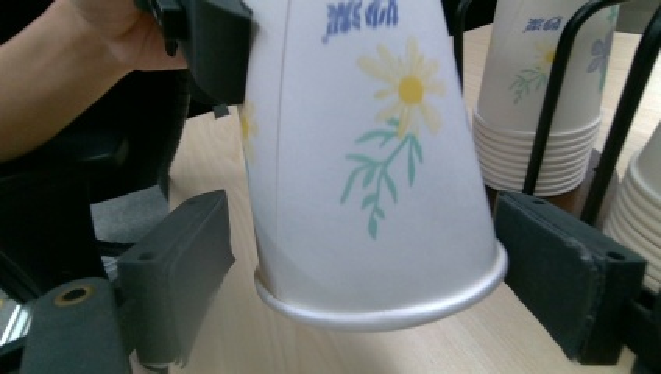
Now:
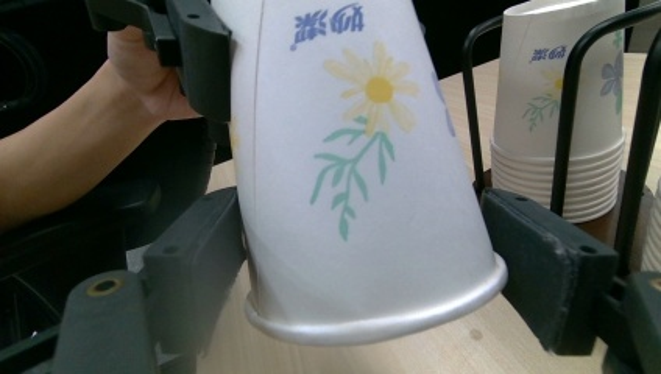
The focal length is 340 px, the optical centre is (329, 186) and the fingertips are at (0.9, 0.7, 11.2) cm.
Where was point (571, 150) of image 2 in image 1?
[552, 126]
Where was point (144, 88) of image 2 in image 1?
[111, 33]
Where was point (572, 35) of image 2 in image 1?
[571, 5]
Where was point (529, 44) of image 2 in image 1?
[525, 11]
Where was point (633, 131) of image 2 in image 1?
[616, 110]
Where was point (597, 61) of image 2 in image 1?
[590, 36]
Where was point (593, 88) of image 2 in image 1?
[581, 63]
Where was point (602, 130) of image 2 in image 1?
[583, 107]
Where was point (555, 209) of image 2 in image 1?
[529, 182]
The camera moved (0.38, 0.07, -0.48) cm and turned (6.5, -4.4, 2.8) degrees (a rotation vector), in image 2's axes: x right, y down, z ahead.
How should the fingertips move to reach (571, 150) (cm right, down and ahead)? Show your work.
Match in image 1: (552, 126)
Lens distortion: small
Without the rotation = (552, 126) rotated by (-6.5, 4.4, -2.8) degrees = (585, 151)
Disparity in x = 585 - 571 = 14 px
Pixels from centre = 585 - 329 = 256 px
Depth = (focal length × move right - pixels from centre × move ahead) / disparity = (340 × 0.38 - 256 × (-0.48)) / 14 = (129.2 - (-122.88)) / 14 = 252.08 / 14 = 18.0 cm
Right of the camera = (x - centre x) × depth / focal length = (571 - 329) × 18.0 / 340 = 12.8 cm
Down from the camera = (y - centre y) × depth / focal length = (150 - 186) × 18.0 / 340 = -1.9 cm
Offset = (right, down, depth) - fingertips = (12.8, -1.9, 18.0) - (0.9, 0.7, 11.2) = (11.9, -2.6, 6.8) cm
Between the fingers? no
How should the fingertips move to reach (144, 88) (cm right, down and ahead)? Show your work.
Match in image 1: (111, 33)
Lens distortion: small
Without the rotation = (111, 33) rotated by (-6.5, 4.4, -2.8) degrees = (148, 92)
Disparity in x = 148 - 144 = 4 px, too small to triangulate
Depth ≈ 21.9 cm
Right of the camera ≈ -12.1 cm
Down from the camera ≈ -6.4 cm
Offset = (right, down, depth) - fingertips = (-12.1, -6.4, 21.9) - (0.9, 0.7, 11.2) = (-13.0, -7.1, 10.7) cm
Between the fingers? no
